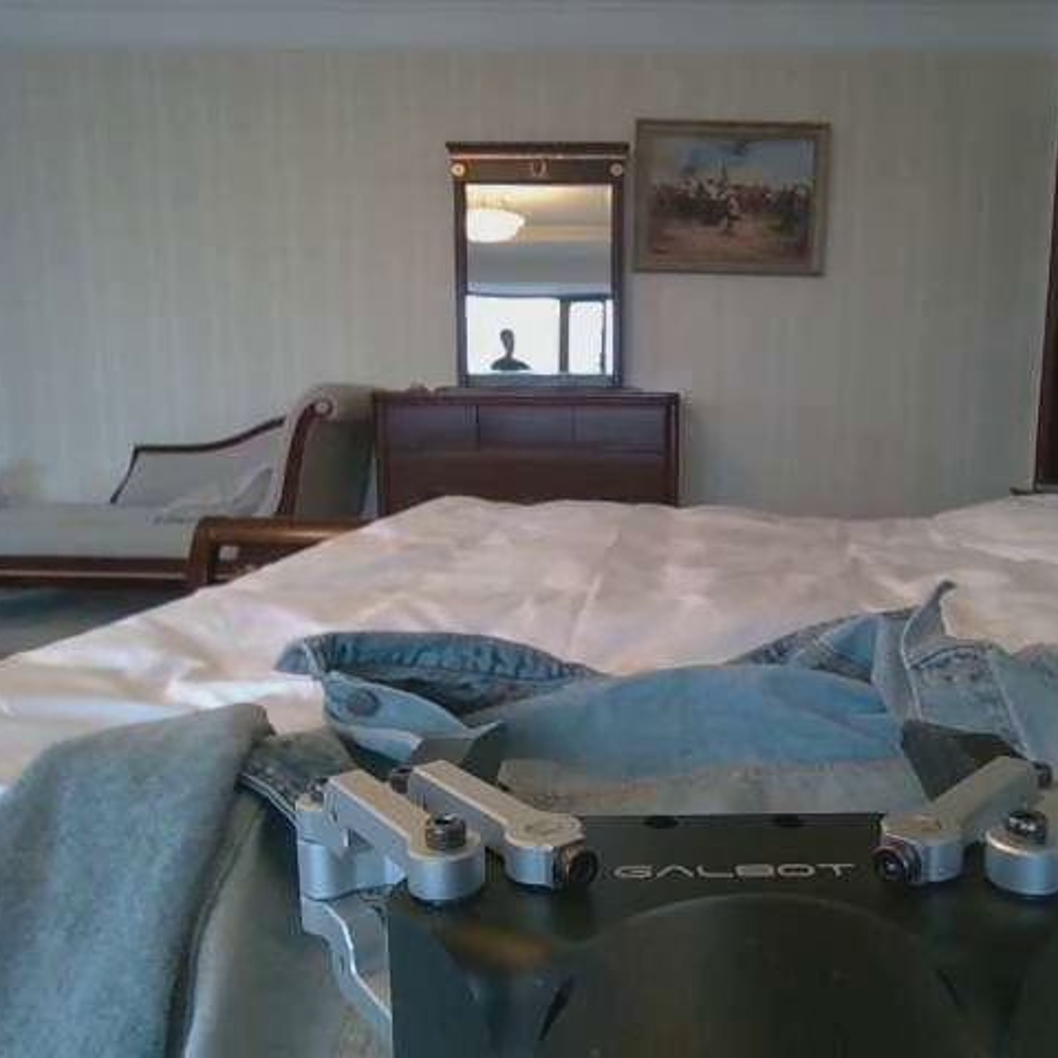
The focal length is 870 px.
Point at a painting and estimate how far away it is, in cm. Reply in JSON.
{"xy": [732, 192], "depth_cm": 361.1}
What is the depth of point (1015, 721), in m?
0.451
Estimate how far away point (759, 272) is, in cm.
366.3
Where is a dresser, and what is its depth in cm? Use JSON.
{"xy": [516, 446], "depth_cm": 329.8}
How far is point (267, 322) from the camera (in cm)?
369.7
